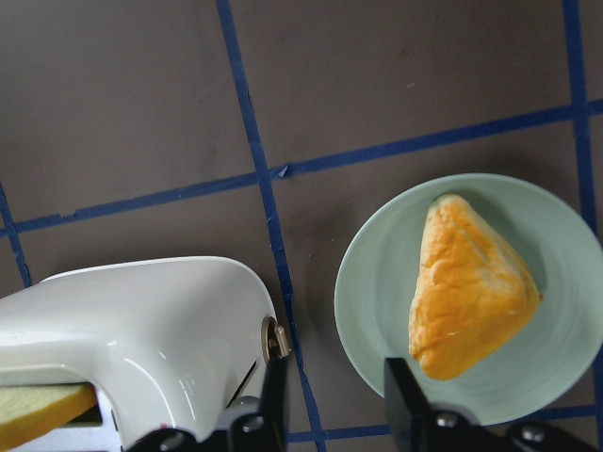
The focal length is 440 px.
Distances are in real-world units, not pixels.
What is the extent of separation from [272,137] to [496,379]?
266 mm

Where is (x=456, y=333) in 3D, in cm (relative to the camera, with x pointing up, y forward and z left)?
(-7.9, 31.2, -10.7)

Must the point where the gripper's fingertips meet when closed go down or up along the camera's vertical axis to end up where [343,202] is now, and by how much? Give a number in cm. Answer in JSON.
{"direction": "up", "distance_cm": 7.6}

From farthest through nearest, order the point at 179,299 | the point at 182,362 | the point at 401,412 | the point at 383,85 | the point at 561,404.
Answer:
1. the point at 561,404
2. the point at 383,85
3. the point at 179,299
4. the point at 182,362
5. the point at 401,412

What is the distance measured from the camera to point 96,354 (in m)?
0.223

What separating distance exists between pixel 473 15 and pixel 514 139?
0.094 m

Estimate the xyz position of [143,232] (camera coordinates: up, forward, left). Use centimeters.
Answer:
(-0.8, 38.2, 14.3)

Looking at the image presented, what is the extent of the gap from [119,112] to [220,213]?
119 millimetres

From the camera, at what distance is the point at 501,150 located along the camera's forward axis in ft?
1.062

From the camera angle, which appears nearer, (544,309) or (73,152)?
(544,309)

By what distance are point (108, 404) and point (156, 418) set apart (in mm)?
29

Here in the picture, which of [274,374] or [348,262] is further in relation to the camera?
[348,262]

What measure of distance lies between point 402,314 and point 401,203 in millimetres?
96

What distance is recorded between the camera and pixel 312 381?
1.268 ft

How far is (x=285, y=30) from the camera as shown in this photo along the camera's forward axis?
0.329 m

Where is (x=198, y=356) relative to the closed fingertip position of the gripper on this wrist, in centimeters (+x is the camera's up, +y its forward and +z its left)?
(-1.2, 7.6, 7.0)

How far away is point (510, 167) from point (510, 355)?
0.150 metres

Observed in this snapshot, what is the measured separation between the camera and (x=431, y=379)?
361 millimetres

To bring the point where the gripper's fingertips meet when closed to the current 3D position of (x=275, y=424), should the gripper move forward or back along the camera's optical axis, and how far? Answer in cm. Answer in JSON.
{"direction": "back", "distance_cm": 4.5}

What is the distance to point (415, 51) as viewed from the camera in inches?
12.52

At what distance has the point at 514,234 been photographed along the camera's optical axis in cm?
33.1

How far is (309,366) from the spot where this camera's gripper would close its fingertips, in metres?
0.234

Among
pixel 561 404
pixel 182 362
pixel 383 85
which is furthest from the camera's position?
pixel 561 404

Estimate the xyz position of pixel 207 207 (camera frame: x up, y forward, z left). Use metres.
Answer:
(0.013, 0.368, 0.084)

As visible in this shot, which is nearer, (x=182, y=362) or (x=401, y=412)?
(x=401, y=412)

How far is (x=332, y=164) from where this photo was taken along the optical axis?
34.5cm

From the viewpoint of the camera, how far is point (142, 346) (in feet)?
0.733
